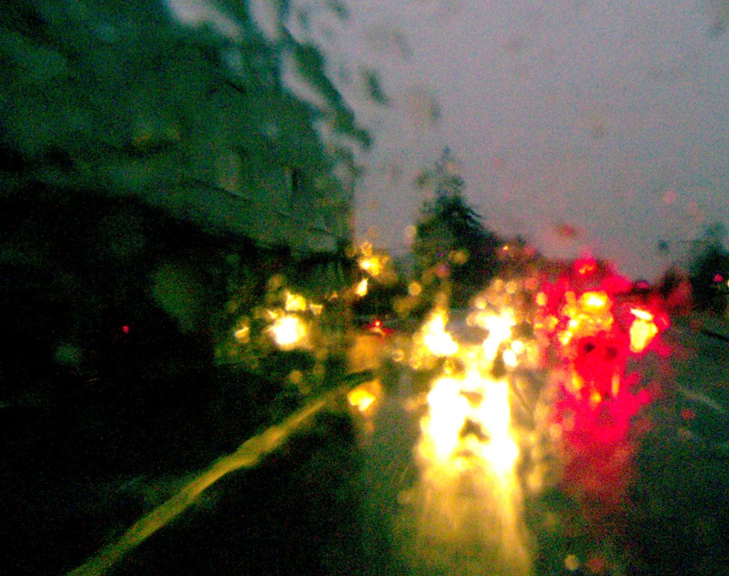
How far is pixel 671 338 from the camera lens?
23.1 meters

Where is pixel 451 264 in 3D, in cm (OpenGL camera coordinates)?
(716, 193, -4639)

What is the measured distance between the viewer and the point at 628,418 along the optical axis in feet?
25.2

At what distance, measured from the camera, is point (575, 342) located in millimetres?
17191

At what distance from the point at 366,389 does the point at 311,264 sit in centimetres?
876

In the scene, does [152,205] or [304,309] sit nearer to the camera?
[152,205]

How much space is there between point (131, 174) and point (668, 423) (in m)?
10.4

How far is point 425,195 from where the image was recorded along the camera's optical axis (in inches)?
1927

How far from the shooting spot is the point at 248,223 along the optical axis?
16461 mm

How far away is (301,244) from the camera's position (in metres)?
20.0

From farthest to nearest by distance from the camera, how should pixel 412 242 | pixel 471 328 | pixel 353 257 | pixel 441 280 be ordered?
pixel 412 242
pixel 441 280
pixel 353 257
pixel 471 328

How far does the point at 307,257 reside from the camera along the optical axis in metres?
20.2

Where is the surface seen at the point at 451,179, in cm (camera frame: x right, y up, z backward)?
(729, 886, -4698)

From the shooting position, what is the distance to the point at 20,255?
9.74 m

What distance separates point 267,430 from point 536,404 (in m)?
4.31

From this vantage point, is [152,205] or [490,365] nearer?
[152,205]

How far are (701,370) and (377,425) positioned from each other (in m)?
38.4

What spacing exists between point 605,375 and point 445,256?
1160 inches

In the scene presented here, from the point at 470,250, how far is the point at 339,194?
1010 inches

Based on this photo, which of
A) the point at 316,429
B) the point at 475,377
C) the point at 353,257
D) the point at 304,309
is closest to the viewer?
the point at 316,429

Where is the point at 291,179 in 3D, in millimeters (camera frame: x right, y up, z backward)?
(-2191, 3455, -19487)

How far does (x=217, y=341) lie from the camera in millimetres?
16495

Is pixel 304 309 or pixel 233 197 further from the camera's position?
pixel 304 309
